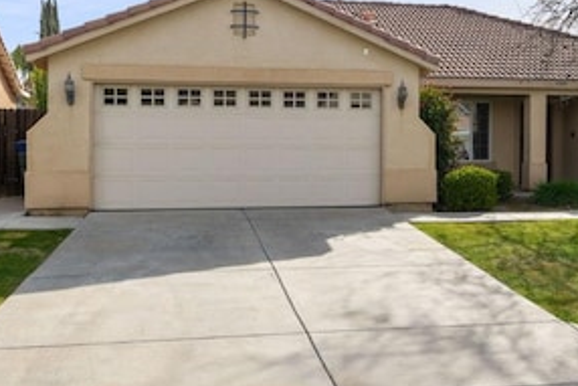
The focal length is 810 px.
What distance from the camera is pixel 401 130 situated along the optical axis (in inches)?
606

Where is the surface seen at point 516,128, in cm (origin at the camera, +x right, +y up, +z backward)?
(570, 161, -1984)

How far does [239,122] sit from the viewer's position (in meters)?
15.2

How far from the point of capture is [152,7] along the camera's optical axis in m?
14.6

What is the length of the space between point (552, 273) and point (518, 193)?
954 centimetres

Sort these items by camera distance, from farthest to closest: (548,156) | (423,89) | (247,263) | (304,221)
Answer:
(548,156) > (423,89) > (304,221) > (247,263)

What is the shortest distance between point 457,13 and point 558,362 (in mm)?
18943

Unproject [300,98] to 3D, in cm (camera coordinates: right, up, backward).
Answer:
(22, 179, -1535)

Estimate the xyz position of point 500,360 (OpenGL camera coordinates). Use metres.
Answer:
(1.65, -1.31, -6.28)

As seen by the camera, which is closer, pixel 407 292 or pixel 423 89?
pixel 407 292

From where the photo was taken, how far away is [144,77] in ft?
48.5

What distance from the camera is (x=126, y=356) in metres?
6.64

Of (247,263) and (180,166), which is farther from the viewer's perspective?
(180,166)

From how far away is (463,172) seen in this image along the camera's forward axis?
1546 cm

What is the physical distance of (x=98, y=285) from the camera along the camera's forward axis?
9.13 meters

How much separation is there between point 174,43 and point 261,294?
24.6ft

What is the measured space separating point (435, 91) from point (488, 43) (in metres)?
5.10

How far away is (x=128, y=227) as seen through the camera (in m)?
13.2

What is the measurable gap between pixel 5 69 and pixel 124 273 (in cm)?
2002

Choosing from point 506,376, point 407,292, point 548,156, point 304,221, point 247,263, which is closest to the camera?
point 506,376

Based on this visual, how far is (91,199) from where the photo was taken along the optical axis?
15004mm

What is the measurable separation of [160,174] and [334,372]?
31.2 feet
